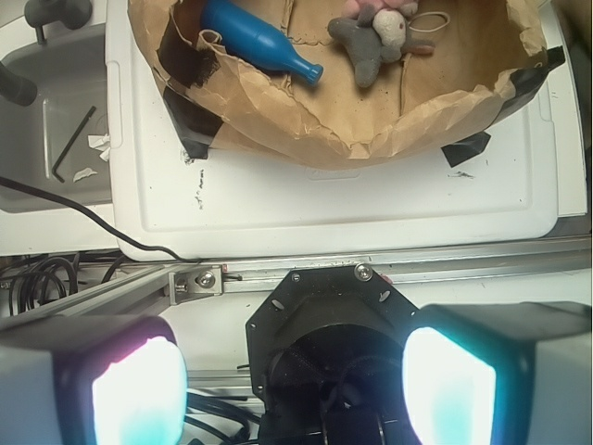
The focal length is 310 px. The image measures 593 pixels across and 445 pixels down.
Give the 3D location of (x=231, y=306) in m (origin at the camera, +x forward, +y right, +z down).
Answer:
(0.309, -0.051, 0.081)

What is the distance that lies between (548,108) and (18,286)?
2.037 feet

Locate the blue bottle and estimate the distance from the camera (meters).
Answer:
(255,39), 0.249 meters

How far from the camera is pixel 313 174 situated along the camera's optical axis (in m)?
0.29

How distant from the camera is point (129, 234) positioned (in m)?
0.31

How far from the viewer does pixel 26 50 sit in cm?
35.7

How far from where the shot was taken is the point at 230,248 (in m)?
0.30

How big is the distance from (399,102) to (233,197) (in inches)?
6.85

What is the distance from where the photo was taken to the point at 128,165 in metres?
0.31

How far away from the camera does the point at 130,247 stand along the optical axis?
313mm

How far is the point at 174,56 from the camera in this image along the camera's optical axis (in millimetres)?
172

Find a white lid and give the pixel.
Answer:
(372, 200)

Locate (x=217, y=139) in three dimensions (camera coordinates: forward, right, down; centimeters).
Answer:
(21.6, -4.6, -6.2)

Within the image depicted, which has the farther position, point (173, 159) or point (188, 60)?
point (173, 159)

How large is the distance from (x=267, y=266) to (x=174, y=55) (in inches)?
7.60

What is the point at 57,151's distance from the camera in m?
0.41

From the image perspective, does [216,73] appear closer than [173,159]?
Yes

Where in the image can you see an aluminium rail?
(462,265)

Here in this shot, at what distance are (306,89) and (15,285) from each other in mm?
422
